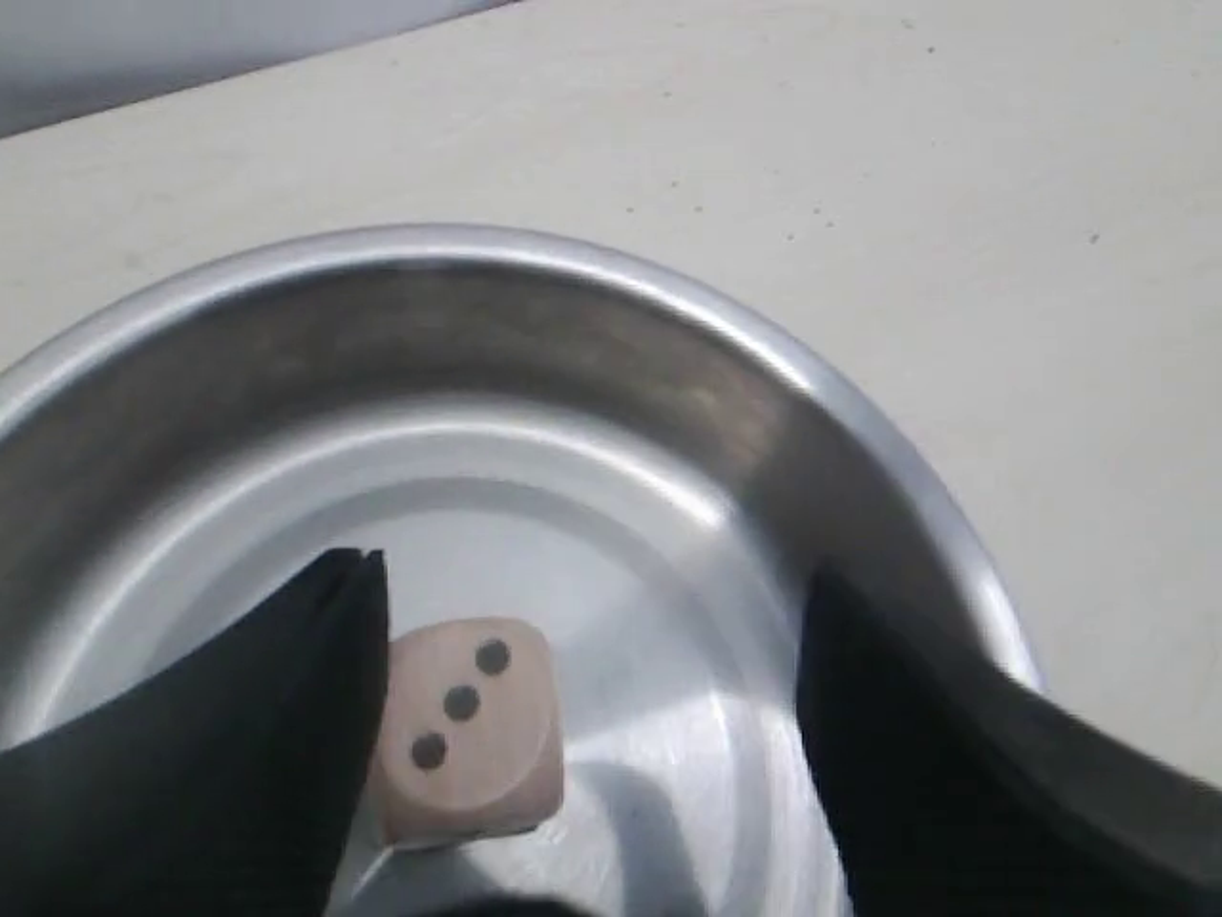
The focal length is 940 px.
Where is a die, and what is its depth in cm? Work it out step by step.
Position in the image: (468, 759)
Edge pixels: (453, 622), (472, 837)
Span in the image = √((472 - 453)² + (837 - 622)²) = 216 px
Actual span ≈ 3.1 cm
Depth = focal length × actual span / span in the image = 940 × 3.1 / 216 = 13.5 cm
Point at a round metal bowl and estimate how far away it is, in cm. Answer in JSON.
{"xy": [575, 444], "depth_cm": 20.0}
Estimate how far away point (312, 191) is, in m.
0.23
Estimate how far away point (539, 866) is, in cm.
16.3
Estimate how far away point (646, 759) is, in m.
0.17
